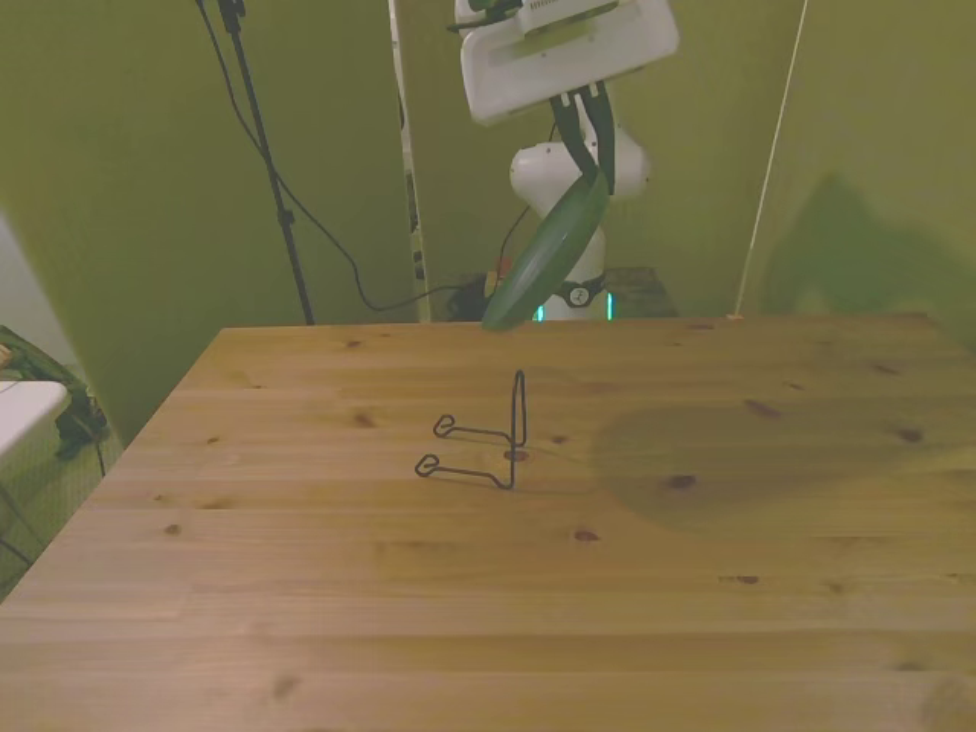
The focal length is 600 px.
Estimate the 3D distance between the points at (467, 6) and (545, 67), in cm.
8.4
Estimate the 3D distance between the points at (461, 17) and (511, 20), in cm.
4.4
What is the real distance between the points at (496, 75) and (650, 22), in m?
0.144
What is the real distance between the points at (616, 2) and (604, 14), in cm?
1.4
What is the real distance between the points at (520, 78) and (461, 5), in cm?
7.8
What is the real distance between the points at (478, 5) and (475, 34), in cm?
2.2
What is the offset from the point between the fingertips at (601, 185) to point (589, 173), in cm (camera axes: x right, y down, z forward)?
-1.4, -0.8, -1.3
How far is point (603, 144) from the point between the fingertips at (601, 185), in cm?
3.7
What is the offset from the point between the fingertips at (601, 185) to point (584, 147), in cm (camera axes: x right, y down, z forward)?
-1.9, -3.1, -1.7
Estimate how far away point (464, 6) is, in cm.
51.8
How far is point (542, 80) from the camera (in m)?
0.540
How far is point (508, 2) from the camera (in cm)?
51.7
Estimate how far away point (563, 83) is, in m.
0.542
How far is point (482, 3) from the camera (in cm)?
51.6
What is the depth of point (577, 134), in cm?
55.5
